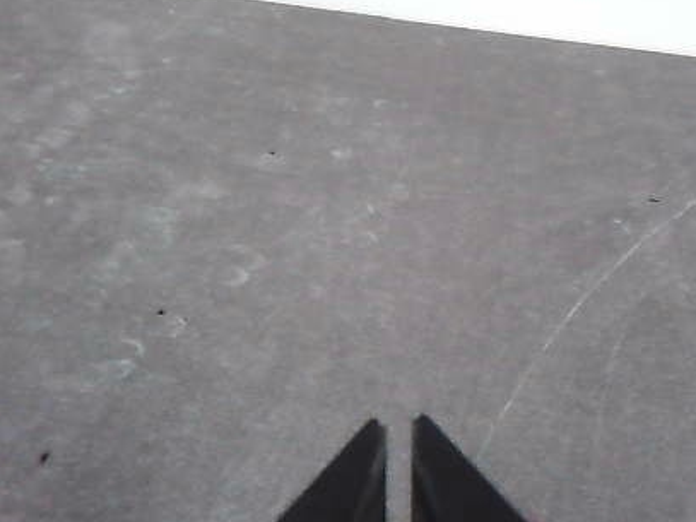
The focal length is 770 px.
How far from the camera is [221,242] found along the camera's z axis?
371 millimetres

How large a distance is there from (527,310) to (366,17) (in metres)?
0.417

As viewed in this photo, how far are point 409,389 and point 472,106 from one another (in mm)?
297

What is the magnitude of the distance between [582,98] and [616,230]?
193 mm

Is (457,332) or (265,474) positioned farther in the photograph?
(457,332)

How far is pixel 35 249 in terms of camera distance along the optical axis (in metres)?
0.355

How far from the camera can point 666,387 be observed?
31.0cm

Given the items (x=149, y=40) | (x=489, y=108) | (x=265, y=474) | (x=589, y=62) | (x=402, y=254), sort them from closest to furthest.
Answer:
(x=265, y=474), (x=402, y=254), (x=489, y=108), (x=149, y=40), (x=589, y=62)

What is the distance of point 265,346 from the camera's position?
31.2cm

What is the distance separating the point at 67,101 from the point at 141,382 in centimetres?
25.9

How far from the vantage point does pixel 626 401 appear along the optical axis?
30.1 centimetres

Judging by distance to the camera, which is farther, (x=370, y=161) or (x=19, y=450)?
(x=370, y=161)

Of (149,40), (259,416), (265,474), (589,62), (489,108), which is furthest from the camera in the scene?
(589,62)

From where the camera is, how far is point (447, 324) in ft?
1.093

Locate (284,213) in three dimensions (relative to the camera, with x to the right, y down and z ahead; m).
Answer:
(-0.032, -0.025, 0.399)

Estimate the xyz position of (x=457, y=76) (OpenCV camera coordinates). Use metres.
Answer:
(0.084, -0.142, 0.586)

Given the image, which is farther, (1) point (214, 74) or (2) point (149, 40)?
(2) point (149, 40)

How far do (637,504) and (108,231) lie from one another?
257mm

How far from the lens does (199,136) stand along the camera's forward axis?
18.21 inches

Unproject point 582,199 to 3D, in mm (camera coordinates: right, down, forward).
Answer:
(136, -36, 440)

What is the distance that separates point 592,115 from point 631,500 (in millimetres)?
352

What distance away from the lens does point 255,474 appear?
259 millimetres

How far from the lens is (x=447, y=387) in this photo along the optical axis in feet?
0.984
